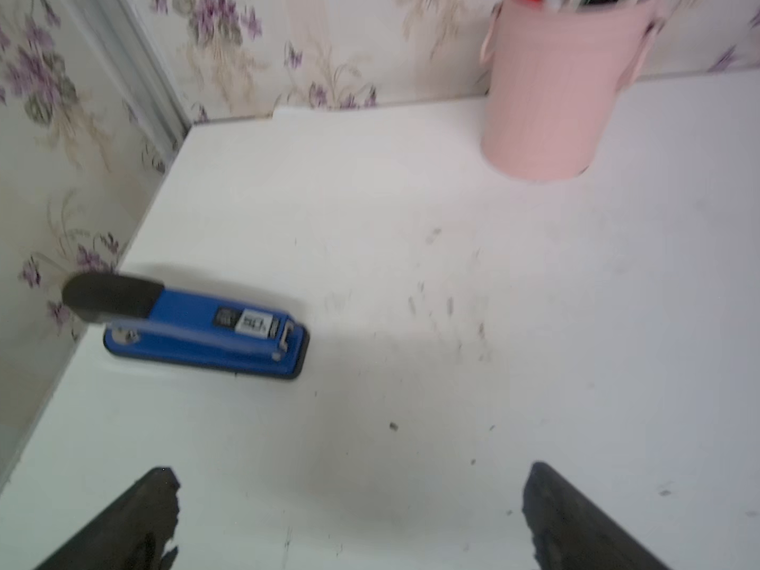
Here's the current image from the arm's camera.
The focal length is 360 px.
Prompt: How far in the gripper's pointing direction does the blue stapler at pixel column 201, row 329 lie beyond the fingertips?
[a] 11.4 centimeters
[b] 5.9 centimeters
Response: [a]

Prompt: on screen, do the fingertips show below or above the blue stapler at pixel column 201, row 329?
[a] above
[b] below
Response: [b]

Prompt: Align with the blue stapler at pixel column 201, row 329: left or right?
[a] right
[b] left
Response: [b]

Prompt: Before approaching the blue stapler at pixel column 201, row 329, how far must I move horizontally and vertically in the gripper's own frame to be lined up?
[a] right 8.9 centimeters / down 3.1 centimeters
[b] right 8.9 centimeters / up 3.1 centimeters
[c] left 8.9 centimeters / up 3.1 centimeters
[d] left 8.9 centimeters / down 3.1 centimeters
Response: [d]

